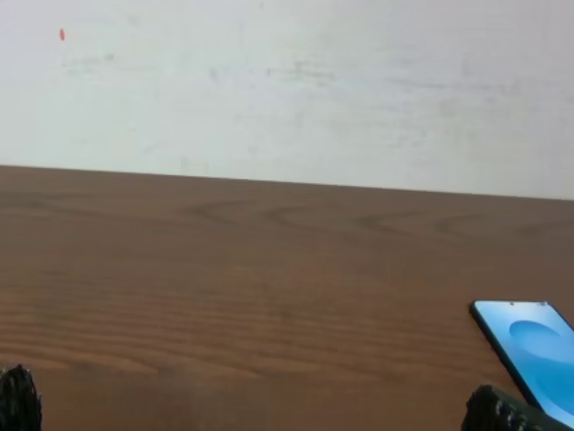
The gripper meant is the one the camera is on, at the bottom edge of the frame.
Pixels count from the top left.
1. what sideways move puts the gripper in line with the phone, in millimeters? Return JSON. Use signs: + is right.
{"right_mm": 220}
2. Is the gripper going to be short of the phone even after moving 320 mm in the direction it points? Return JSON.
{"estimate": false}
